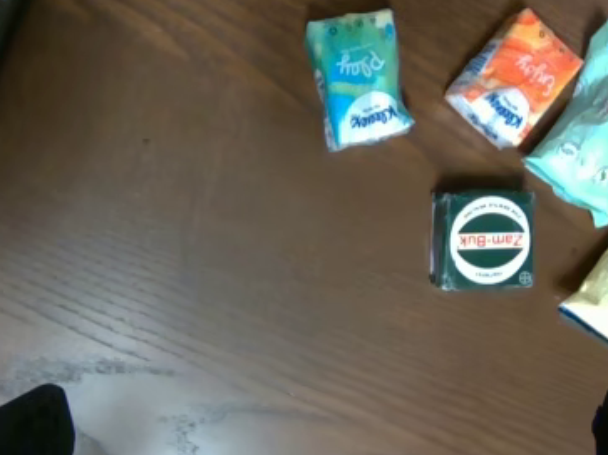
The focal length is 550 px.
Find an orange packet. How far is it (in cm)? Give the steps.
Pixel: (516, 76)
Edges: (474, 125), (555, 37)
Apparent span = sqrt((555 - 474)^2 + (125 - 37)^2) = 120 px
Real span ≈ 7.3 cm
Distance = focal length * real span / apparent span = 550 * 7.3 / 120 = 33.5 cm
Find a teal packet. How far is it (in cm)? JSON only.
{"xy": [587, 158], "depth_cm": 34.1}
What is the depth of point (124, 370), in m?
0.331
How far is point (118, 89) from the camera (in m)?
0.319
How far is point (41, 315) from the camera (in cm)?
31.9
